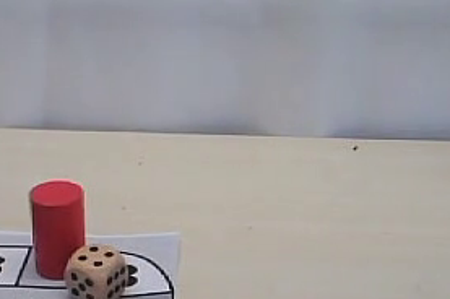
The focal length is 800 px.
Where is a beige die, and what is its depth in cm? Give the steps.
Pixel: (96, 270)
Edge pixels: (65, 268), (126, 281)
Span in the image = √((126 − 65)² + (281 − 268)²) = 62 px
True span ≈ 3.8 cm
Distance = focal length × true span ÷ span in the image = 800 × 3.8 ÷ 62 = 49.0 cm
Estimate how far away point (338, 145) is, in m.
0.702
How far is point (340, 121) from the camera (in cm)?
71.2
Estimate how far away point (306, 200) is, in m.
0.612
